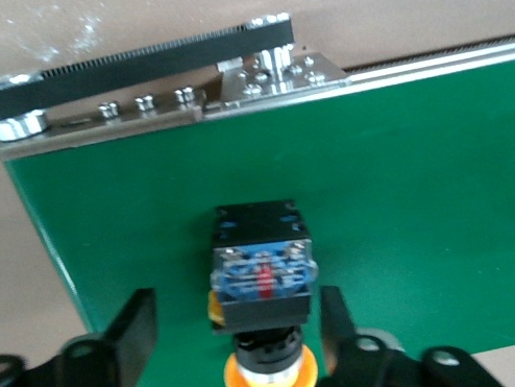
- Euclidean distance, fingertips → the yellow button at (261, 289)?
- I'd put it at 33 millimetres.
